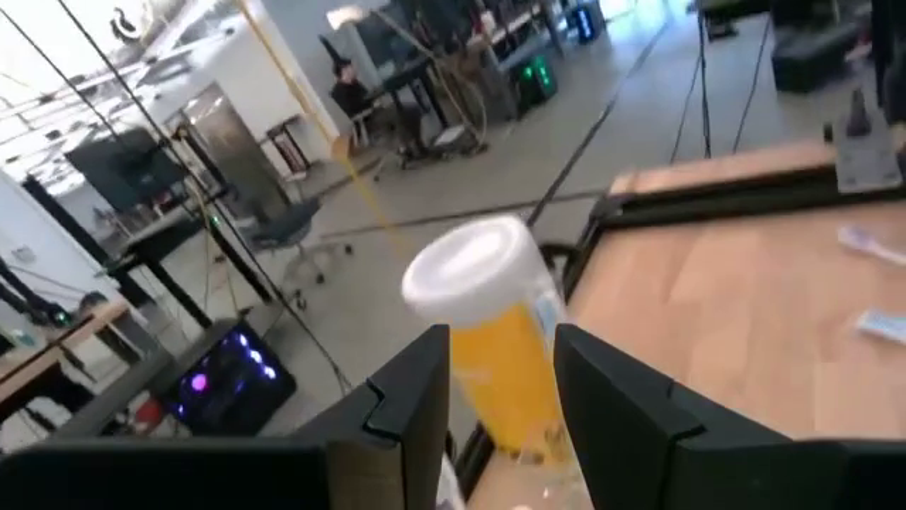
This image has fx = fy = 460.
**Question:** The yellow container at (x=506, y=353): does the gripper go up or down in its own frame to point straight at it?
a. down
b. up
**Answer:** a

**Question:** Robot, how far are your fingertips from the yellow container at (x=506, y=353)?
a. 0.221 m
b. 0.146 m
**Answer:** a

